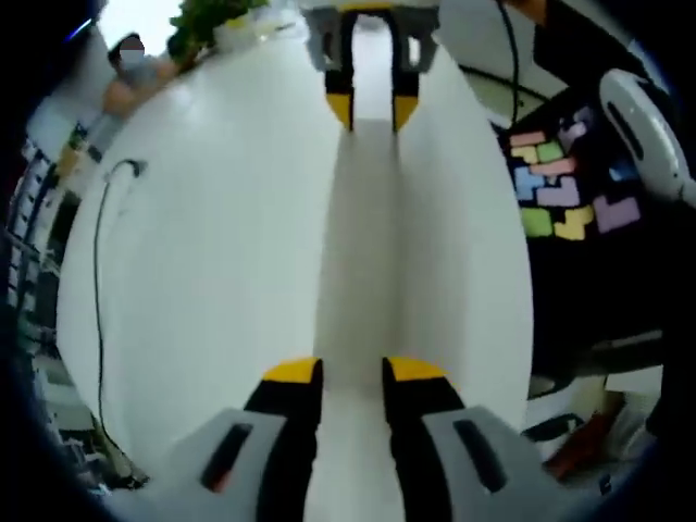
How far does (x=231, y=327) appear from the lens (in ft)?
0.550

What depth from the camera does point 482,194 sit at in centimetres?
19.3

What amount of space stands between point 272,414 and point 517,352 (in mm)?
187

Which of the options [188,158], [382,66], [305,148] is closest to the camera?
[305,148]

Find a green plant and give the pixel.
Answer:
(212, 22)

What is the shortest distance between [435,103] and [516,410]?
36.2 centimetres

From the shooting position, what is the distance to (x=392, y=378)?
0.088 metres

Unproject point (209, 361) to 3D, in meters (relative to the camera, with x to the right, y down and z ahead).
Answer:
(-0.132, 0.093, 0.158)

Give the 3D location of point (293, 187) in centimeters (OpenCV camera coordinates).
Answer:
(-6.0, -6.8, 20.7)

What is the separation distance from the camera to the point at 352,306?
0.165 meters

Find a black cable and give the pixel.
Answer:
(97, 271)

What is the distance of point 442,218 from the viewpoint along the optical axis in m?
0.187

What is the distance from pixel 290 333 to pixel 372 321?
64 mm

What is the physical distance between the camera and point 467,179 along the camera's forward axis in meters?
0.199

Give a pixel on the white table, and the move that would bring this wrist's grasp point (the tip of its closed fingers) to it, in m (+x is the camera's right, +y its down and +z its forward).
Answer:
[218, 249], offset (-0.131, -0.059, 0.067)

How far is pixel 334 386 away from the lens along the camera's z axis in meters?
0.145

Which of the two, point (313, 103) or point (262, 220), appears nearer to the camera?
point (262, 220)

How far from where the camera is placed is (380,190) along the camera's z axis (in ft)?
0.626

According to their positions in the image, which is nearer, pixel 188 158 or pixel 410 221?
pixel 410 221
